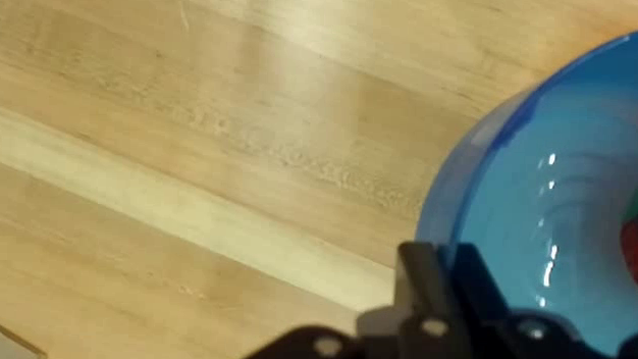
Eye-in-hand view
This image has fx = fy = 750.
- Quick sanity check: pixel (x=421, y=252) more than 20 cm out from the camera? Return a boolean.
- false
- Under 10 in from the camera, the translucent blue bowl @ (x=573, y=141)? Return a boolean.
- true
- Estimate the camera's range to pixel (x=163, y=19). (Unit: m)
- 0.332 m
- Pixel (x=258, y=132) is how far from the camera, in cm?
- 34.0 cm
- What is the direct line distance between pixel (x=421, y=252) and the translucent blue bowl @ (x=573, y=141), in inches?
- 2.7 in
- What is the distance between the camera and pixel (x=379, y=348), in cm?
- 12.7 cm
